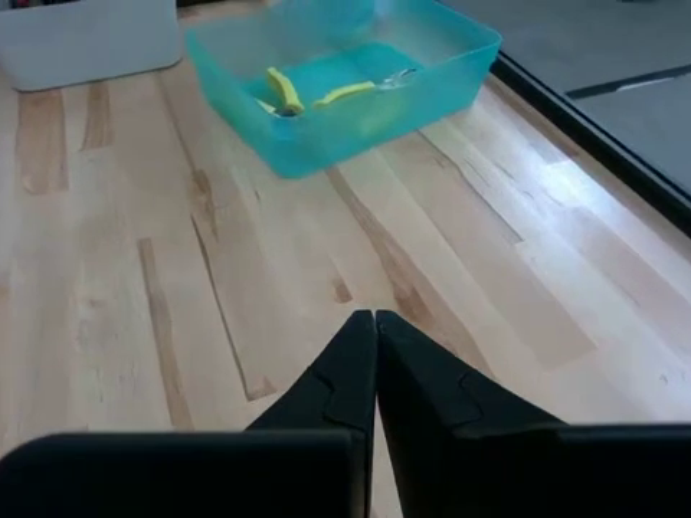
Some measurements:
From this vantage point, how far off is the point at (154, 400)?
271 millimetres

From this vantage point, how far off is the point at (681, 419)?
278 millimetres

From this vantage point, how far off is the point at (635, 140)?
1896 millimetres

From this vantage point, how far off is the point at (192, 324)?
305 millimetres

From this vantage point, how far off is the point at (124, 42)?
473 millimetres

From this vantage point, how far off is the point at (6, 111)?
452 millimetres

